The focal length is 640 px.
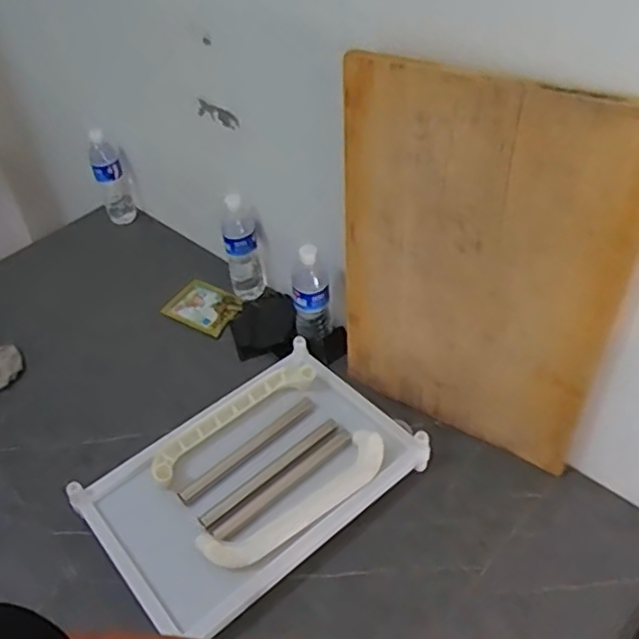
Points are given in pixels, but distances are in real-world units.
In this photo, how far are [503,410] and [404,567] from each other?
0.26 m

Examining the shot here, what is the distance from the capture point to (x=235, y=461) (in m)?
0.93

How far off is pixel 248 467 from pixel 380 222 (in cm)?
39.5

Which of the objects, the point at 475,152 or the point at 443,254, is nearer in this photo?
the point at 475,152

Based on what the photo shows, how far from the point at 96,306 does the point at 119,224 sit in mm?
198

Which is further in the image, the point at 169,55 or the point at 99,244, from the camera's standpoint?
the point at 99,244

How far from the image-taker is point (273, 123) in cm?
151.5

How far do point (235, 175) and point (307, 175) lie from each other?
215 mm

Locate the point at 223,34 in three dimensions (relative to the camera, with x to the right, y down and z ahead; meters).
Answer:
(-0.175, -0.518, 1.164)

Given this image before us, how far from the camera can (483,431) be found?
3.233 feet

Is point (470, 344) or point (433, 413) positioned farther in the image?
point (433, 413)

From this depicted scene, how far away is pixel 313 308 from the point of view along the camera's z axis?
104.9 cm

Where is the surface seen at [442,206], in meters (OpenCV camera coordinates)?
(0.149, -0.137, 0.791)

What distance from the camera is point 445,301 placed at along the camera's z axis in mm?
864

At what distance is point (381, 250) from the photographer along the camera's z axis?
88.2 centimetres

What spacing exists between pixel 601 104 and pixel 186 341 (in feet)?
2.65

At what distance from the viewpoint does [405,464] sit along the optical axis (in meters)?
0.92

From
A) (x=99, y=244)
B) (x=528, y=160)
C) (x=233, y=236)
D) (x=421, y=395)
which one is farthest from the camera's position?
(x=99, y=244)

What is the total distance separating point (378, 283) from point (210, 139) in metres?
0.79

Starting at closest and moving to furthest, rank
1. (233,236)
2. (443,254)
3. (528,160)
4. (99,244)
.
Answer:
(528,160)
(443,254)
(233,236)
(99,244)

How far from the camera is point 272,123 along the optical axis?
151.5cm

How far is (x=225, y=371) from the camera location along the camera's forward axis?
1177mm

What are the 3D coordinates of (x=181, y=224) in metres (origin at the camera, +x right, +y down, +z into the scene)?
(-0.361, -0.248, 1.661)
